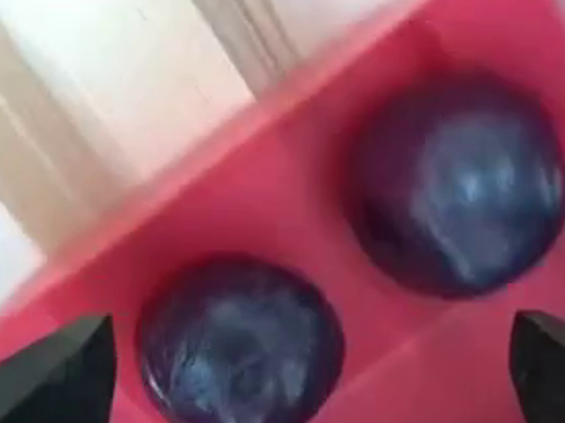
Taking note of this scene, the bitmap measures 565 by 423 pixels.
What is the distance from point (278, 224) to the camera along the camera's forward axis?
0.232 m

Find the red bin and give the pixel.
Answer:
(522, 421)

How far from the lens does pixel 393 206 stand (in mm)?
183

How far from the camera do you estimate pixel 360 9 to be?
0.218 m

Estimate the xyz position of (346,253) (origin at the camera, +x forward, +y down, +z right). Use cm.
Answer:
(23.8, 1.5, 2.2)

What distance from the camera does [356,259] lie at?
239 mm

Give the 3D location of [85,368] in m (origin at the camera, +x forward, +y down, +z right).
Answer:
(0.088, 0.021, -0.027)

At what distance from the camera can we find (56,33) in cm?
20.4

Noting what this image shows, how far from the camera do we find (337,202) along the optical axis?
233 mm

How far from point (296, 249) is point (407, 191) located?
0.214ft

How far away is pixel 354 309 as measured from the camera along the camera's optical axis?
0.244 m

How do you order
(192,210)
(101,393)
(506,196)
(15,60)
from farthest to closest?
(192,210), (15,60), (506,196), (101,393)

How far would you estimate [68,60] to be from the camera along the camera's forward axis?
0.207 metres

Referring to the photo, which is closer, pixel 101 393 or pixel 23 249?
pixel 101 393

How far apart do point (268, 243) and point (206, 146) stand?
0.140 ft

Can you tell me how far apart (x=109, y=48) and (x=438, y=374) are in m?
0.159

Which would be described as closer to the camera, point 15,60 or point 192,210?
point 15,60
